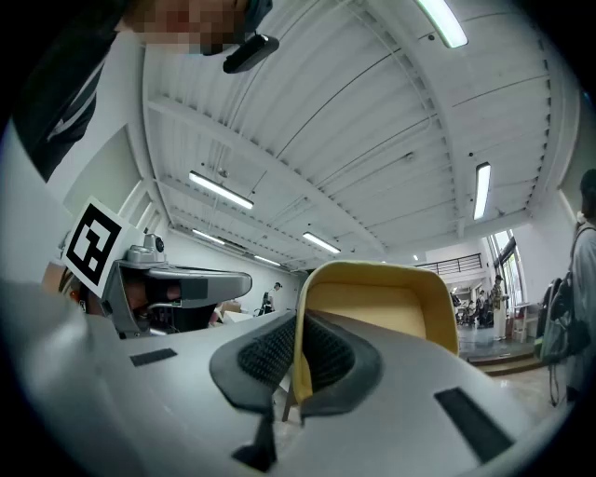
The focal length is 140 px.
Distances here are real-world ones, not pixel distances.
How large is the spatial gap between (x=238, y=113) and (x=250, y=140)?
0.435 metres

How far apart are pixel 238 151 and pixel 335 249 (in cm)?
326.3

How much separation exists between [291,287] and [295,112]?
612.2 centimetres

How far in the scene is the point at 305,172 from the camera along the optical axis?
7.324ft

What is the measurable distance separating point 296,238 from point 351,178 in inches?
108.18

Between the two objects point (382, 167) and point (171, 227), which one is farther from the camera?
point (171, 227)

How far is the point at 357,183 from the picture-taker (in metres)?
2.239

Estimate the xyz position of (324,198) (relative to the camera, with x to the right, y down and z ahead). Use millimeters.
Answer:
(456, -757, 2606)

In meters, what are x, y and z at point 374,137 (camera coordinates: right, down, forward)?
(0.963, -1.316, 1.476)

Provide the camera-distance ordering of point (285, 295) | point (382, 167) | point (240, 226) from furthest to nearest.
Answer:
point (285, 295) → point (240, 226) → point (382, 167)

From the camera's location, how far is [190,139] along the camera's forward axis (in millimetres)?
1741

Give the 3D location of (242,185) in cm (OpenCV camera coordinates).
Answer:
(-120.8, -110.4, 272.3)

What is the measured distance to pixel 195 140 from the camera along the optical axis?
1.766 meters

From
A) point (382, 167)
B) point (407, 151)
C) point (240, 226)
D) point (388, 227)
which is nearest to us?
point (407, 151)

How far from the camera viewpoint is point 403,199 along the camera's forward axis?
2281 millimetres

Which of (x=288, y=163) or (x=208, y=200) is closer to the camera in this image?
(x=288, y=163)

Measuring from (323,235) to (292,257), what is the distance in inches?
92.82

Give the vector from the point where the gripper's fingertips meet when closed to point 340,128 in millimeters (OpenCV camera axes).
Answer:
(510, -1453, 1376)

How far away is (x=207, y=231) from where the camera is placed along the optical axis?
4.807 meters

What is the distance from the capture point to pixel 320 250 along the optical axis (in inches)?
204.61

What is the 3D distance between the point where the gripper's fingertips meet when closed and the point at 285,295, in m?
6.484

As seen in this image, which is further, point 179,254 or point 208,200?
point 179,254

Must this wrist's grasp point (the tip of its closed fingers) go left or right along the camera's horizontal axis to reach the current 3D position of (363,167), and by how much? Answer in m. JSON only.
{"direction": "right", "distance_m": 0.973}

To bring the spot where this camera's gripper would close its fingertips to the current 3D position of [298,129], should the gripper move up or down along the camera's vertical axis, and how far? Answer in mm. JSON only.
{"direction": "up", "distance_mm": 1495}

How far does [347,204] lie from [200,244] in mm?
5933

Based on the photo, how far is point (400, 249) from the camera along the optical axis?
148.08 inches

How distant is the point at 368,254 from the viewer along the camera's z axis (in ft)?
15.194
